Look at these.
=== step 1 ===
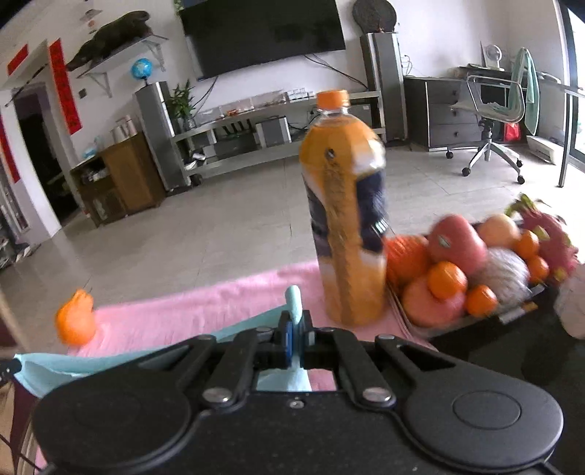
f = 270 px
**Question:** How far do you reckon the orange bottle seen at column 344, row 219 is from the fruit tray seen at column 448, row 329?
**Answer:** 18.3 cm

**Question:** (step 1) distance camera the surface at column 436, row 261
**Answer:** 29.7 cm

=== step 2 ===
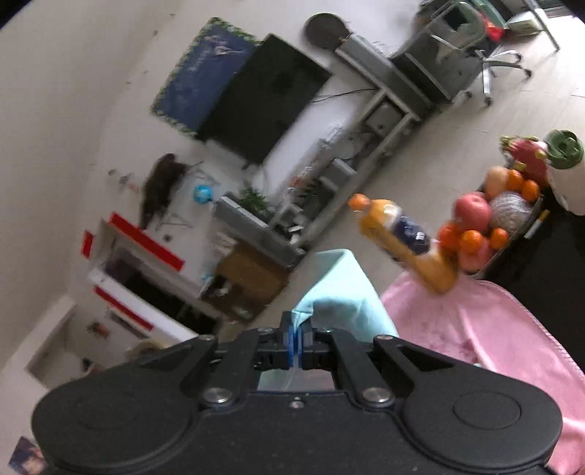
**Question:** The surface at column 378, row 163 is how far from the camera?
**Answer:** 222.1 cm

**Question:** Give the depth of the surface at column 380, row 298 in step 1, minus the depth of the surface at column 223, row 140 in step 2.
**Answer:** -185.8 cm

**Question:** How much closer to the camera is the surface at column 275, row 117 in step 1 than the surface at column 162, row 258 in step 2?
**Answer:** 94.7 cm

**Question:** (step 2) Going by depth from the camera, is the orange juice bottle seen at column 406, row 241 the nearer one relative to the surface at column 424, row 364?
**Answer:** no

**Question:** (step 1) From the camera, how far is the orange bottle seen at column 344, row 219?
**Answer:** 24.6 cm

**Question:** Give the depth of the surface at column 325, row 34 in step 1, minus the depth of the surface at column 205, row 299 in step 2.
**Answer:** -111.4 cm

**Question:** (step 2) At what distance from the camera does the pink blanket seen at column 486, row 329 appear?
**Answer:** 37.8 cm

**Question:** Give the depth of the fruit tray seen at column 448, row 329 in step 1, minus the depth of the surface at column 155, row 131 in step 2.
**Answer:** -187.1 cm

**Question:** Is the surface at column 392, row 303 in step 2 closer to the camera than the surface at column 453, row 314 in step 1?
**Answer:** no

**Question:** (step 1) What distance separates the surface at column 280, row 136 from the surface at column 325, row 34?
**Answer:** 90.6 cm

